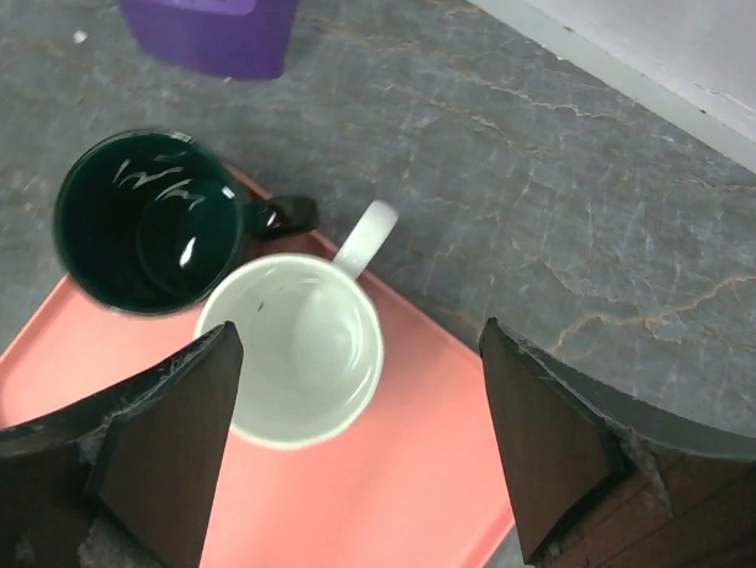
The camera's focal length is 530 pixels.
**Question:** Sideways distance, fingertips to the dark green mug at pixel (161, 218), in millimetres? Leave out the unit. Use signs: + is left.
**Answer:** 123

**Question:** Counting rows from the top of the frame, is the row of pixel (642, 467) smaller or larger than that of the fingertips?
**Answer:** larger

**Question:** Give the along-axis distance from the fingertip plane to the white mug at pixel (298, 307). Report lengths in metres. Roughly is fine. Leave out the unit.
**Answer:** 0.08

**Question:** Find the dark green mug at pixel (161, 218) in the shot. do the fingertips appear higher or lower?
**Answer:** lower

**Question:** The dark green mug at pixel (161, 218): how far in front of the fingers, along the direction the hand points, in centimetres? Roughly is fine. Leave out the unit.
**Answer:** 15

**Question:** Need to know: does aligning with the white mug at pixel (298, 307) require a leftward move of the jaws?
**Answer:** yes

